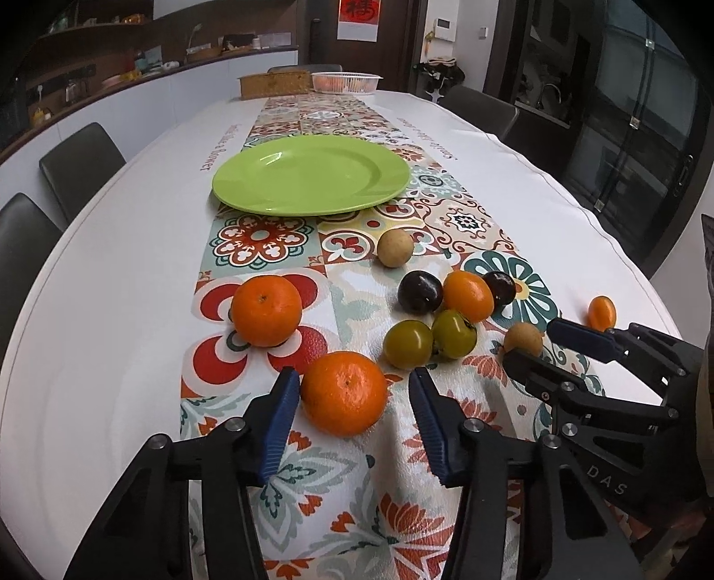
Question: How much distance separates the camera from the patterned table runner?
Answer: 10.4 cm

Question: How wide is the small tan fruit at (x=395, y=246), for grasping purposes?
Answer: 2.7 cm

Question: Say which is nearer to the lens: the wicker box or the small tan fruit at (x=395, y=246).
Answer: the small tan fruit

